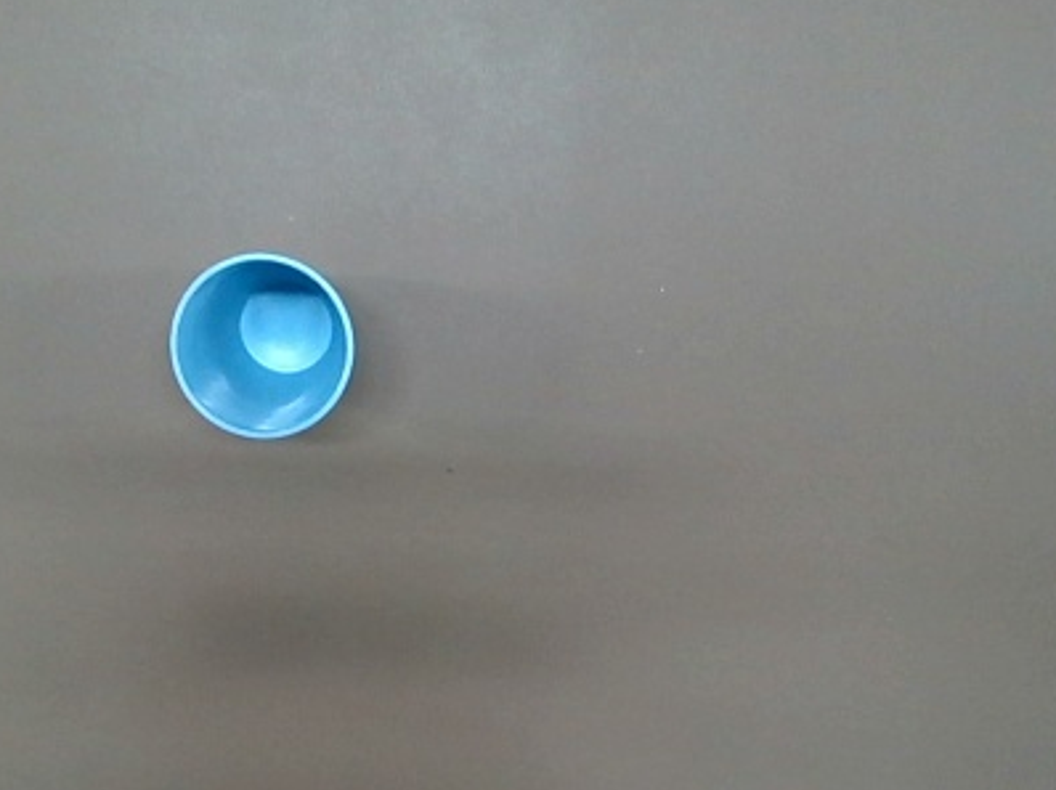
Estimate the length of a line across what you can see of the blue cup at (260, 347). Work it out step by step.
Real span ≈ 9.7 cm
Opposite edges: (171, 347), (354, 347)
Span in pixels = 354 − 171 = 183 px
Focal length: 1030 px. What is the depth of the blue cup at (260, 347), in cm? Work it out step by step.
Distance from the camera = focal length × real span / span in pixels = 1030 × 9.7 / 183 = 54.6 cm
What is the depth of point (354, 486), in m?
0.577
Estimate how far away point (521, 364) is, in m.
0.558
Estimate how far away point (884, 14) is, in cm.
50.9
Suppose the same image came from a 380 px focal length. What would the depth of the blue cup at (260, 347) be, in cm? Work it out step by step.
Distance from the camera = focal length × real span / span in pixels = 380 × 9.7 / 183 = 20.1 cm
